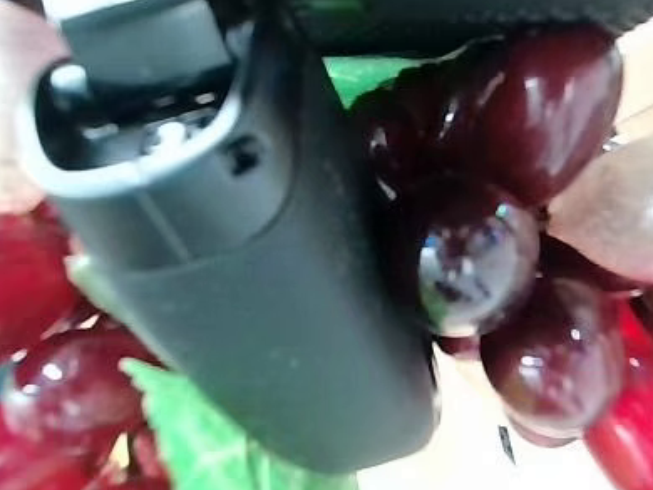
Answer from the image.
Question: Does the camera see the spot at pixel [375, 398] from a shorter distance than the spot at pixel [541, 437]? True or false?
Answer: True

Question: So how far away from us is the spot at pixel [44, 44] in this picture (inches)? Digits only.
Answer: 2.9

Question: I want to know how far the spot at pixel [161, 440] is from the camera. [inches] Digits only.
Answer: 3.2

